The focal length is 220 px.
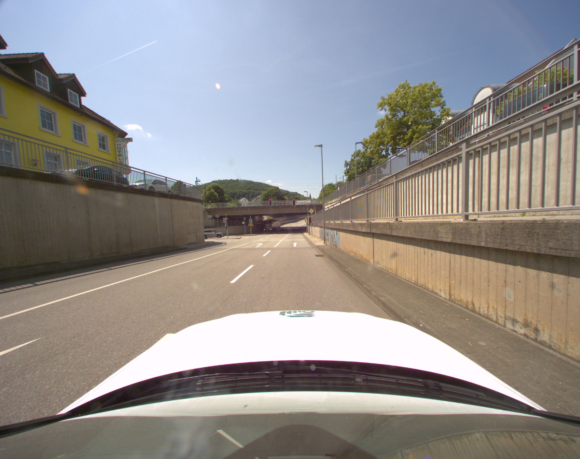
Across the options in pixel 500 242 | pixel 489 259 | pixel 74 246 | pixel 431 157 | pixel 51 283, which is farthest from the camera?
pixel 74 246

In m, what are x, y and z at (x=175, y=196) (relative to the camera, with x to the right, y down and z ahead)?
(-9.80, -2.56, 17.91)

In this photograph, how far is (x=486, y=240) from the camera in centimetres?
294

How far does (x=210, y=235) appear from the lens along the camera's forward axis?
38.7 m

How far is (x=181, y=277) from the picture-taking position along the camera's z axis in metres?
6.94

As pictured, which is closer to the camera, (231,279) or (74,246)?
(231,279)

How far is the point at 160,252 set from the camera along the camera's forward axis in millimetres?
14088

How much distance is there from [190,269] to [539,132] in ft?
30.6

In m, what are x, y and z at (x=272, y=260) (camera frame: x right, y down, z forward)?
(-1.05, 1.57, 10.82)

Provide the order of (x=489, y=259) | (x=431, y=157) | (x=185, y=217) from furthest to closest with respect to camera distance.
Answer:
(x=185, y=217) > (x=431, y=157) > (x=489, y=259)

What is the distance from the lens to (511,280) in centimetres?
272

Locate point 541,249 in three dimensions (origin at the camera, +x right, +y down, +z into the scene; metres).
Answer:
(2.60, 0.22, 2.28)

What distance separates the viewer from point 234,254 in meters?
13.3

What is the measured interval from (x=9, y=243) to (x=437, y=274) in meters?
13.0

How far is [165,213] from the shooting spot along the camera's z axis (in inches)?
651

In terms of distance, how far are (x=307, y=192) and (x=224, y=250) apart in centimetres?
2761

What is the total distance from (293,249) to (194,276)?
9.54m

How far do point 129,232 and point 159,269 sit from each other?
20.9ft

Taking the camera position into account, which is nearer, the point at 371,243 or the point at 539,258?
the point at 539,258

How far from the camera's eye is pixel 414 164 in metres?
4.89

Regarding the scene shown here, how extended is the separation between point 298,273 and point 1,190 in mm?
10403

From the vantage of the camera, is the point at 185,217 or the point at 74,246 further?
the point at 185,217

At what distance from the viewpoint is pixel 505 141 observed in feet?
9.24
